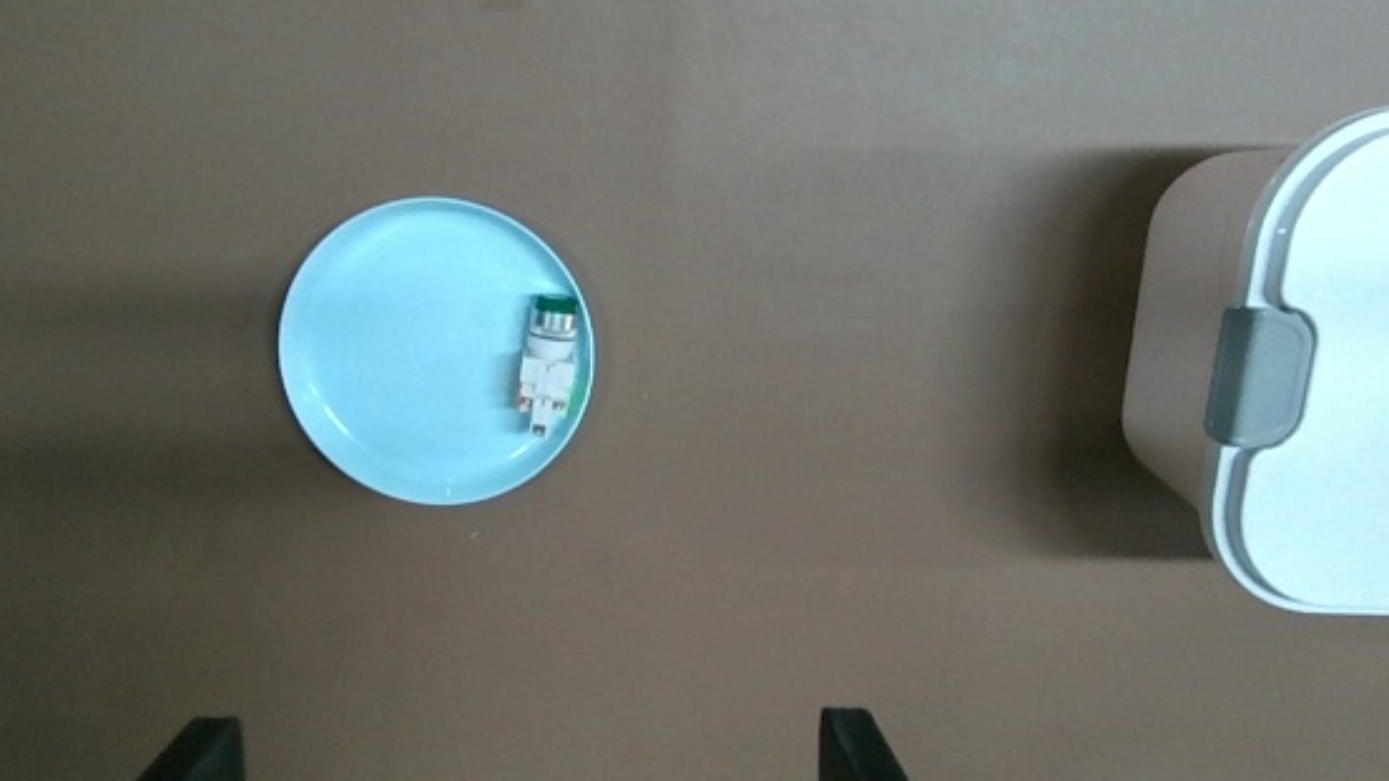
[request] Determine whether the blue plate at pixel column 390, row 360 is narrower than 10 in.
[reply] yes
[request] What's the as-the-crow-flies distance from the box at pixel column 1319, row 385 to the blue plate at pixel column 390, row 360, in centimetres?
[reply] Around 47.7 cm, point to point.
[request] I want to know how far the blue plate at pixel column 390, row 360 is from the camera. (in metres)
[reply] Estimated at 0.586 m.
